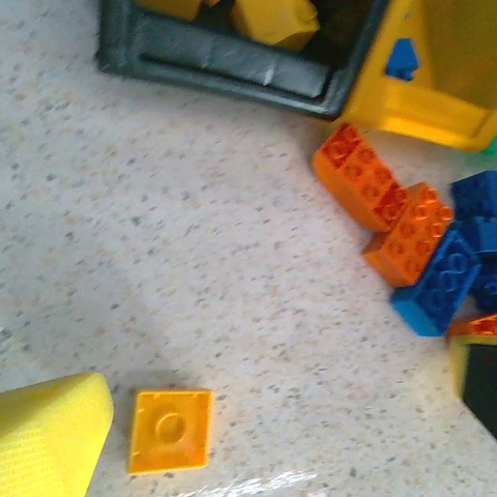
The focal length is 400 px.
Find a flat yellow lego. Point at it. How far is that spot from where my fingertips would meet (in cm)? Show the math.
Where the fingertips would meet: pixel (307, 396), depth ≈ 9.3 cm
Flat yellow lego: pixel (170, 429), depth ≈ 16.9 cm
Forward = object depth − fingertip depth = 16.9 − 9.3 = 7.6 cm
Right of the fingertips ≈ -5.7 cm
Down from the fingertips ≈ 4.2 cm
Distance = √(forward² + right² + down²) = √(7.6² + (-5.7)² + 4.2²) = 10.4 cm
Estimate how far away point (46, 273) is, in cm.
16.5
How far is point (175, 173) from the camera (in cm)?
20.0
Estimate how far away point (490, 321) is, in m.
0.268
